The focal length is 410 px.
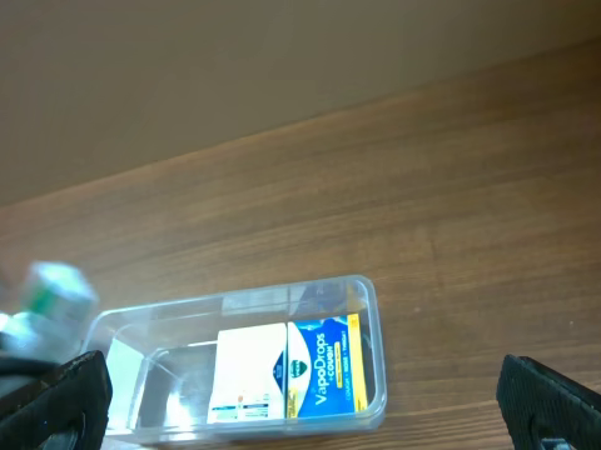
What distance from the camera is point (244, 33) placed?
1.996ft

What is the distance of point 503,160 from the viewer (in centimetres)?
55.1

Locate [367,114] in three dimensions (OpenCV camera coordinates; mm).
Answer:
(115, -190, 694)

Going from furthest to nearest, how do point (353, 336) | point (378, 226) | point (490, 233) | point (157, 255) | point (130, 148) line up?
point (130, 148), point (157, 255), point (378, 226), point (490, 233), point (353, 336)

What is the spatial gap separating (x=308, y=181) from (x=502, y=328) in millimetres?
343

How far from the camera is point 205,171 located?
0.725 meters

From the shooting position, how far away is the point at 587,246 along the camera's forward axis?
44.4cm

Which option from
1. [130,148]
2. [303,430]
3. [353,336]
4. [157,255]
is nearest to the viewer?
[303,430]

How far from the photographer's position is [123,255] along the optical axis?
656mm

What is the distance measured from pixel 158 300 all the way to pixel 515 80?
25.51 inches

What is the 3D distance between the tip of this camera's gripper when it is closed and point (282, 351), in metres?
0.355

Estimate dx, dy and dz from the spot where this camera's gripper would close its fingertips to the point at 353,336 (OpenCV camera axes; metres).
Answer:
(0.053, 0.083, 0.330)

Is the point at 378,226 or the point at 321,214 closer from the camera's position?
the point at 378,226

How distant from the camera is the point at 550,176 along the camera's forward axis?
20.24 inches

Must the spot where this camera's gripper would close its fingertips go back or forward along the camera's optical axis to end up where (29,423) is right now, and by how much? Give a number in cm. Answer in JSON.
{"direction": "back", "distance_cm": 2.6}

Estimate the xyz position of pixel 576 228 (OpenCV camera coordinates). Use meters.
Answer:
(0.323, 0.004, 0.461)

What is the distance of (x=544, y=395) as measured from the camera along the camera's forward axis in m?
0.077

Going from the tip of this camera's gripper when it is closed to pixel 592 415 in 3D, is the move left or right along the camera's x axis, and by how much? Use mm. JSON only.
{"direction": "right", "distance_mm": 45}

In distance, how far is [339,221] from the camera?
57.0 centimetres

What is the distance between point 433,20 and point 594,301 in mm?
454

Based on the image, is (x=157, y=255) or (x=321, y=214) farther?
(x=157, y=255)

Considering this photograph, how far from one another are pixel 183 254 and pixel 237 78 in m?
0.297

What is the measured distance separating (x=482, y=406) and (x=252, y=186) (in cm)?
44.9

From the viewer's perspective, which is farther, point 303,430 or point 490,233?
point 490,233

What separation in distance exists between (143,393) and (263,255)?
226mm

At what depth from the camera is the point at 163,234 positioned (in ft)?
2.162

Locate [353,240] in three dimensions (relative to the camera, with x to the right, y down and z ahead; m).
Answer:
(0.072, 0.021, 0.543)
